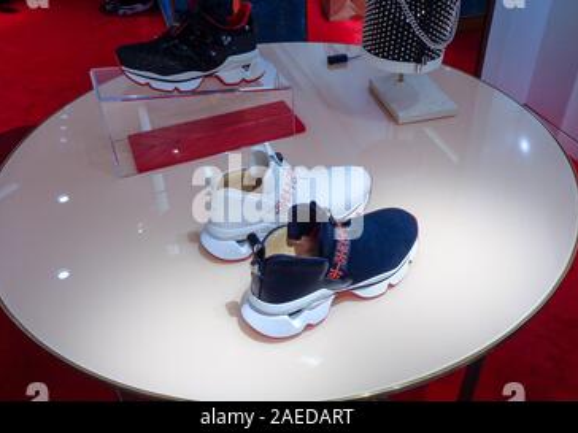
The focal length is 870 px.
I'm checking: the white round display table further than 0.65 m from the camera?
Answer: Yes
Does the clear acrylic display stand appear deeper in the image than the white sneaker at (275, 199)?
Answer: Yes
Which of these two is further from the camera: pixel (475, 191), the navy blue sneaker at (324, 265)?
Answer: Pixel (475, 191)
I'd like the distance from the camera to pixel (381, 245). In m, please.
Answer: 1.16 m
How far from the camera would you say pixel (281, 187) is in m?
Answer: 1.23 m
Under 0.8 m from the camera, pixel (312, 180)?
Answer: No
